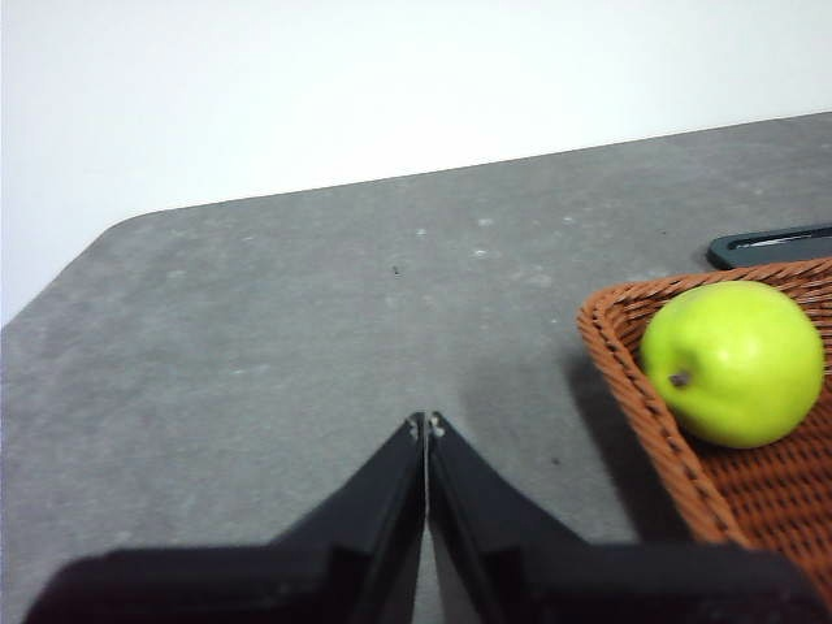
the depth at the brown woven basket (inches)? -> 9.7
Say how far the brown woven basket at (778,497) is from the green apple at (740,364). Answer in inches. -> 2.5
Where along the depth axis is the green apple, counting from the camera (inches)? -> 9.2
